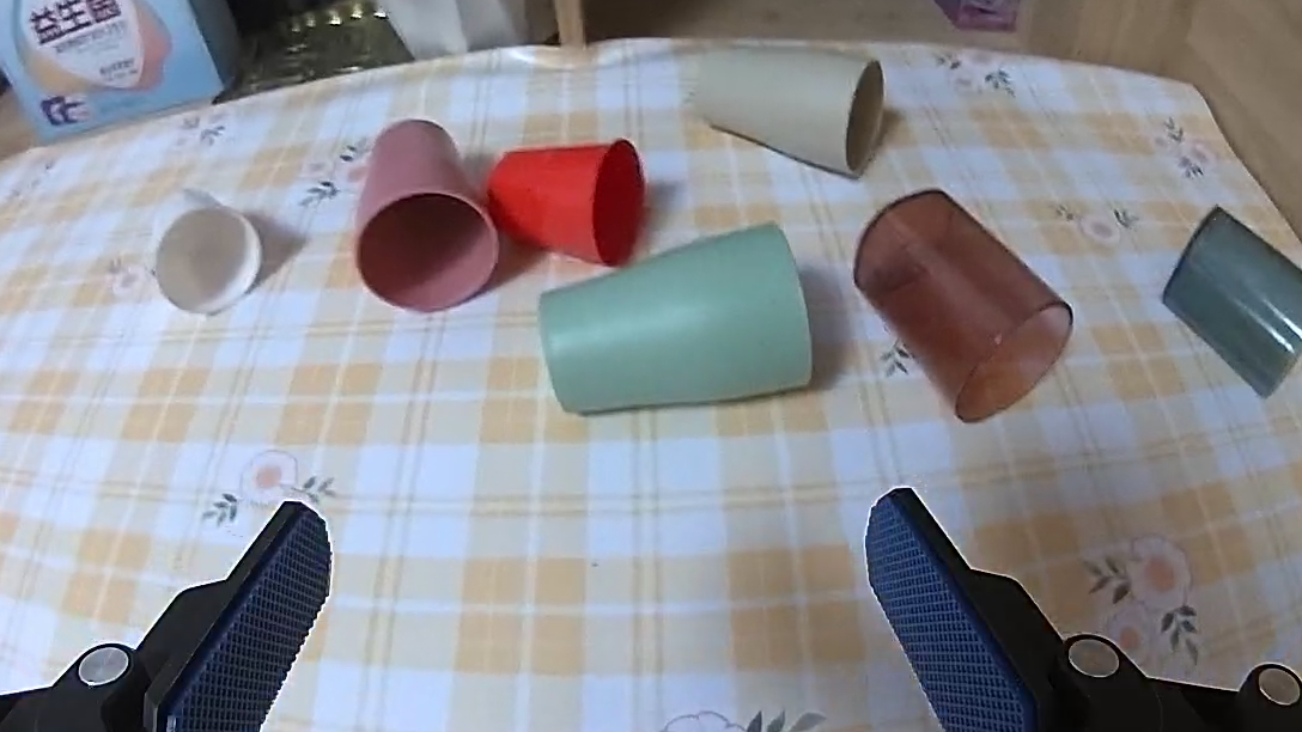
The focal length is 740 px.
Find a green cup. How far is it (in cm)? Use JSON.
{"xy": [712, 317], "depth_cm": 28.2}
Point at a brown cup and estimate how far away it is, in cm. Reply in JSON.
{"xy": [951, 291], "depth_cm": 28.2}
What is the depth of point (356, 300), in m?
0.390
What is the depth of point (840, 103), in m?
0.374
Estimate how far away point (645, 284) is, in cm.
29.4
